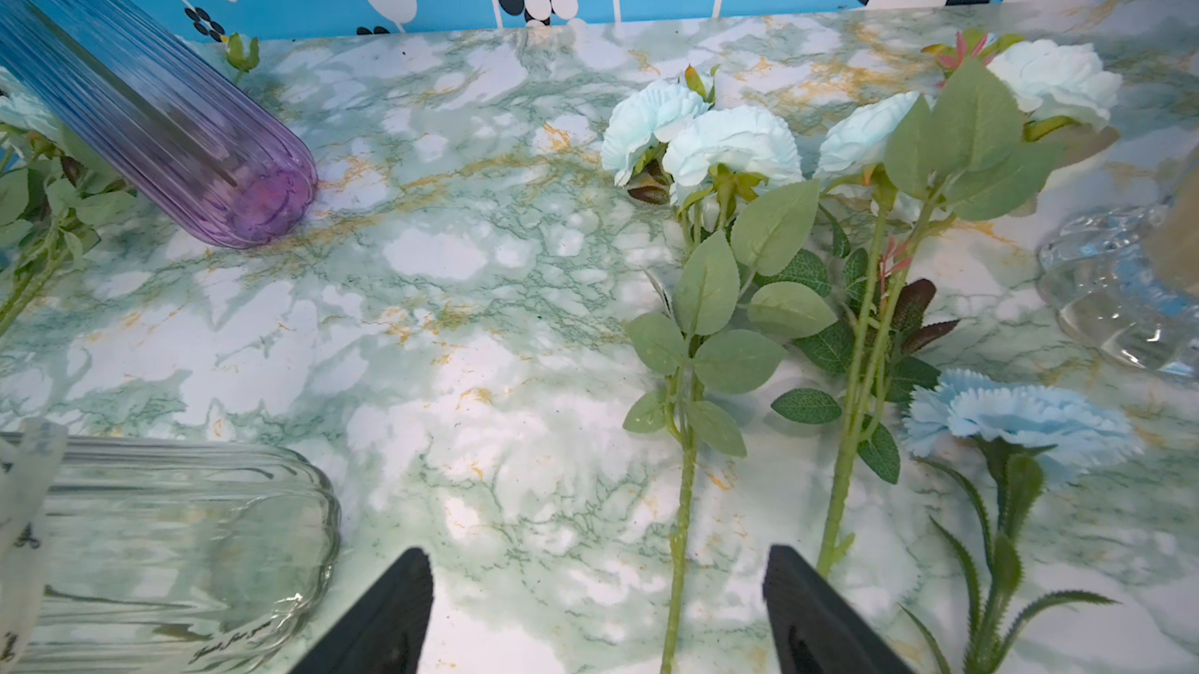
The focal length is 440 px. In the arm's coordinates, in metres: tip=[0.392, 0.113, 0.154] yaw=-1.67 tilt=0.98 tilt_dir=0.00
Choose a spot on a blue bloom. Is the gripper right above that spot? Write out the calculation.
Blue bloom: at (970, 406)
Where the gripper would land: (630, 579)
Offset right in the picture ≈ 0.148 m
Offset up in the picture ≈ 0.060 m
Picture right, in the arm's axes = (cos(yaw), sin(yaw)) = (cos(-1.67), sin(-1.67)) = (-0.099, -0.995)
Picture up, in the arm's axes = (-sin(yaw), cos(yaw)) = (0.995, -0.099)
Move = offset right × picture right + offset up × picture up = 0.148 × (-0.099, -0.995) + 0.060 × (0.995, -0.099) = (0.045, -0.153) m
New position = tip + move = (0.392, 0.113) + (0.045, -0.153) = (0.437, -0.040) m
Distance to move = √(0.045² + (-0.153)²) = 0.159 m
Lined up (within 0.02 m)? 0.159 ≥ 0.02, so no
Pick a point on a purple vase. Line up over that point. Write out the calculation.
Purple vase: at (196, 146)
Where the gripper would land: (630, 579)
Offset right in the picture ≈ -0.276 m
Offset up in the picture ≈ 0.236 m
Picture right, in the arm's axes = (cos(yaw), sin(yaw)) = (cos(-1.67), sin(-1.67)) = (-0.099, -0.995)
Picture up, in the arm's axes = (-sin(yaw), cos(yaw)) = (0.995, -0.099)
Move = offset right × picture right + offset up × picture up = -0.276 × (-0.099, -0.995) + 0.236 × (0.995, -0.099) = (0.262, 0.251) m
New position = tip + move = (0.392, 0.113) + (0.262, 0.251) = (0.654, 0.364) m
Distance to move = √(0.262² + 0.251²) = 0.363 m
Already lined up (within 0.02 m)? 0.363 ≥ 0.02, so no
